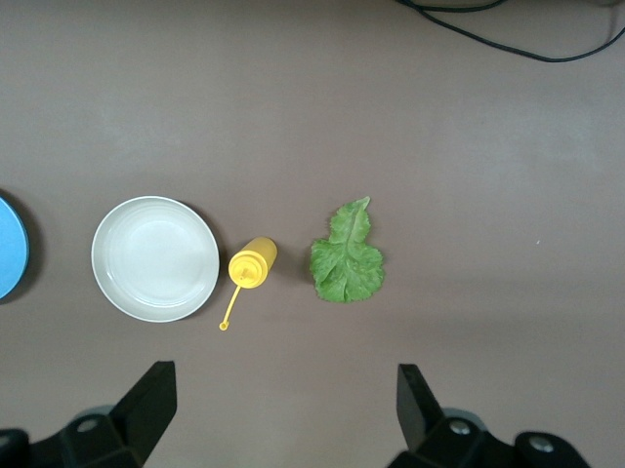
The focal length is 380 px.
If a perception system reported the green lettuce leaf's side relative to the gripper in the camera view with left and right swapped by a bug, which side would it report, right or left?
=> left
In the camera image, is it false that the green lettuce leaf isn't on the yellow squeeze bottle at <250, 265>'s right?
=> yes
